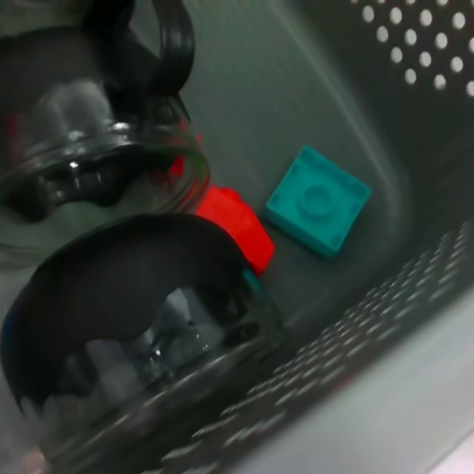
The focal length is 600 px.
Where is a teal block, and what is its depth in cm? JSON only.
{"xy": [318, 200], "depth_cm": 23.3}
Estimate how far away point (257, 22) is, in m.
0.266
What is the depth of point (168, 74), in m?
0.148
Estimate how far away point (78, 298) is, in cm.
13.9
